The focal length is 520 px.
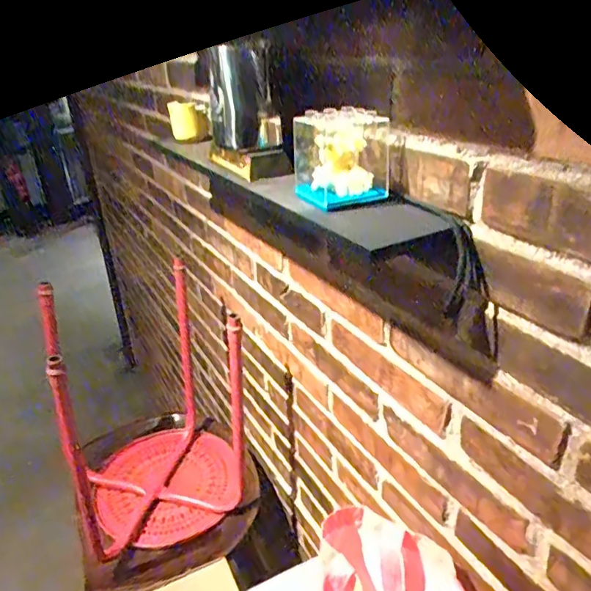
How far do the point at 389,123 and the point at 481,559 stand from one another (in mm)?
469

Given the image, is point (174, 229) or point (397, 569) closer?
point (397, 569)

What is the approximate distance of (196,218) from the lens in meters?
1.207

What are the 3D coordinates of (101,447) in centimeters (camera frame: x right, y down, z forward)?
(-43.1, 33.8, 116.6)

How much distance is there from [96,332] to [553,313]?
76.5 centimetres

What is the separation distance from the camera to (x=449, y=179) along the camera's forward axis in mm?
457

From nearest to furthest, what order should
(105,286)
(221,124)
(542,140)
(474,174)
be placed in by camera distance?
(542,140) → (474,174) → (221,124) → (105,286)

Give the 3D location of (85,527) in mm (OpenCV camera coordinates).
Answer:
(-368, 407, 920)

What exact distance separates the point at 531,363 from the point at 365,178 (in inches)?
9.12

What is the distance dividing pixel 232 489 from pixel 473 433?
2.056ft

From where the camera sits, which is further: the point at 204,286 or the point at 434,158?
the point at 204,286

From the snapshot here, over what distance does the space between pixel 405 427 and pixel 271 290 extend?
14.94 inches

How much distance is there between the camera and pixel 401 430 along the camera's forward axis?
62.0 cm

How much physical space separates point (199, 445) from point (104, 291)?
17.69 inches

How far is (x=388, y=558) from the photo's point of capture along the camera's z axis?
605 mm

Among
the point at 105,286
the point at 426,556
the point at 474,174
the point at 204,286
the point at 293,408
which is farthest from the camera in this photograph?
the point at 204,286

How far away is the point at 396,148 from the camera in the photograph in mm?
508

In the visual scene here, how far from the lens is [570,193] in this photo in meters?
0.363

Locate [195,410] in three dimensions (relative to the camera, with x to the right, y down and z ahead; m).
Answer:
(-0.228, 0.263, 1.192)

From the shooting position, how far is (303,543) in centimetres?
106.4

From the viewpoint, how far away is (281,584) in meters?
0.765

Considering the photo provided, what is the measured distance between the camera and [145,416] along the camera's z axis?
3.883 feet

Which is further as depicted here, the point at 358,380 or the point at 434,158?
the point at 358,380
